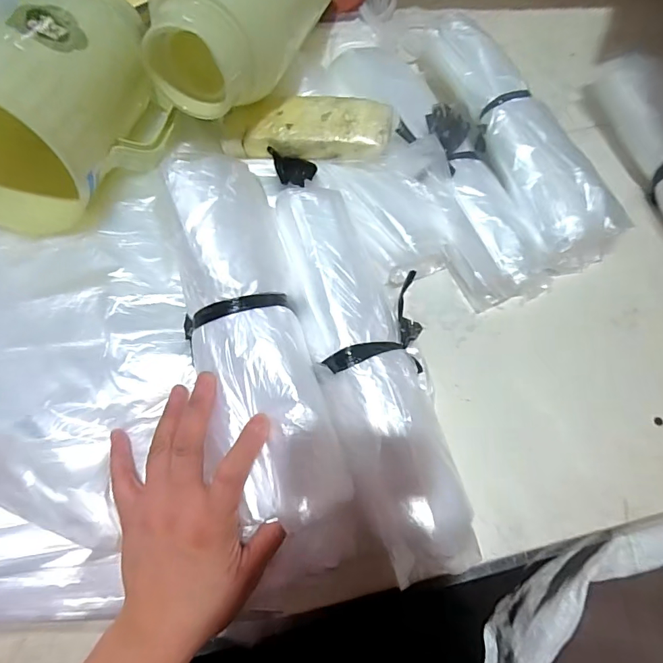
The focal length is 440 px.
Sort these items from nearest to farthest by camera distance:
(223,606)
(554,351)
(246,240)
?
(223,606) → (246,240) → (554,351)

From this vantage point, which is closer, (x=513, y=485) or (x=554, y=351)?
(x=513, y=485)

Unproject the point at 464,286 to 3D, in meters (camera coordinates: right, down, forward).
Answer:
(0.132, -0.045, 0.432)

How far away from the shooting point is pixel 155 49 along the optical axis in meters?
0.36

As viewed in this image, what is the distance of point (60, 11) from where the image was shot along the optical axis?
0.36m

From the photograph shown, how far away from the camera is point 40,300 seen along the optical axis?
1.222 feet

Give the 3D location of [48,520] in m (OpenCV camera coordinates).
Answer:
(-0.194, 0.129, 0.298)

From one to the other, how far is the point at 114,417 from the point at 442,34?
1.752 feet

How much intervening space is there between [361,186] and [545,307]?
21.7 cm

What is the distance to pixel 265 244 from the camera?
1.185ft

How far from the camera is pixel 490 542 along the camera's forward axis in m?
0.35

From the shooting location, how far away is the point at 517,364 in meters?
0.41

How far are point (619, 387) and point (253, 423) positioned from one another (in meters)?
0.33

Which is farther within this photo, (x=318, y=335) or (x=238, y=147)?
(x=238, y=147)

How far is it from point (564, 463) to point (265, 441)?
0.26 m

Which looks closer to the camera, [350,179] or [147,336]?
[147,336]

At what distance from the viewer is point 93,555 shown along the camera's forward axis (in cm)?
31.2

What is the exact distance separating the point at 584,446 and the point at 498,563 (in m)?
0.13

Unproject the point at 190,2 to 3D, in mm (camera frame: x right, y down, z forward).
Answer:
(-115, -268, 355)

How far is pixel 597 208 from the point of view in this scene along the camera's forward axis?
396 millimetres

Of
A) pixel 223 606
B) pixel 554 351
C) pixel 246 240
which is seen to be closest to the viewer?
pixel 223 606

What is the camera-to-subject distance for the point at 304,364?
327 mm

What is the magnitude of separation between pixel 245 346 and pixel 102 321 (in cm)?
13.8
